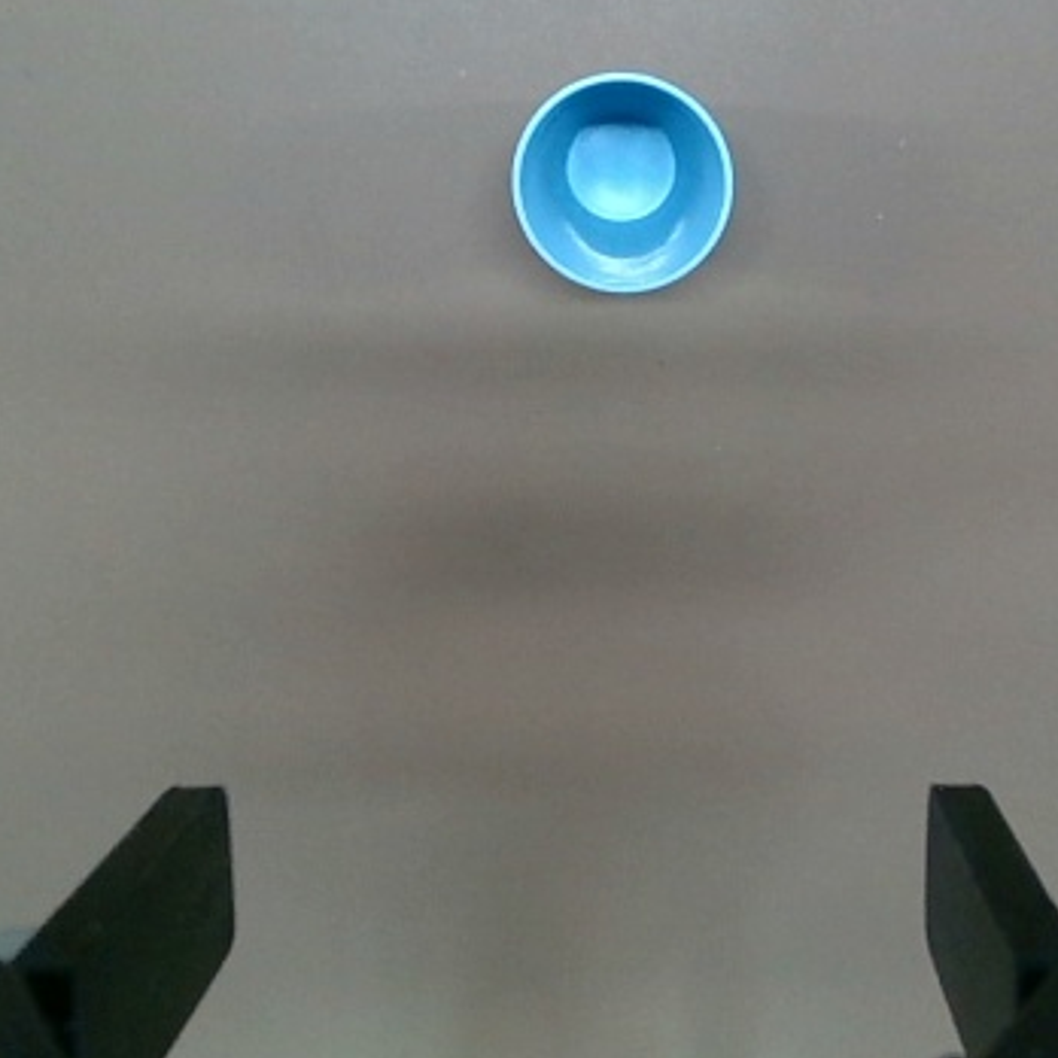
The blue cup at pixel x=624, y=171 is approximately 8.9cm in width.
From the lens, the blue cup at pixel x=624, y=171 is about 51.1cm away.
